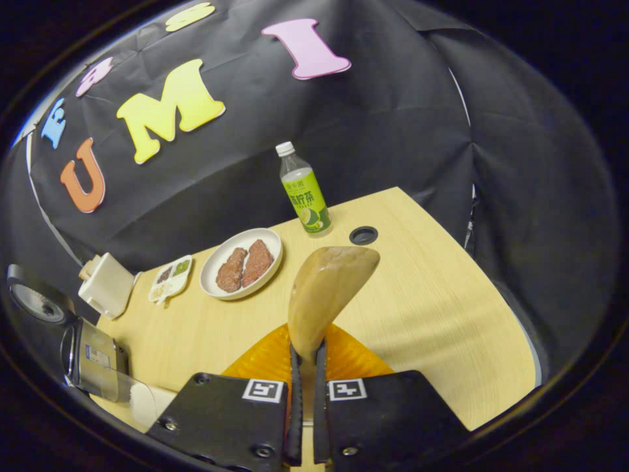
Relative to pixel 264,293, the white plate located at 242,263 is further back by 79 mm.
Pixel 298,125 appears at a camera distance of 477 mm.
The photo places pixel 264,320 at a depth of 298 mm.
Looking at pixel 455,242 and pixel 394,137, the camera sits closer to pixel 455,242.
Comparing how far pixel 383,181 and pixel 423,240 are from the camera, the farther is pixel 383,181.
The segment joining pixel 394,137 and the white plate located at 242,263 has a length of 556 mm.
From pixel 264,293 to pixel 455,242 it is 335 mm.
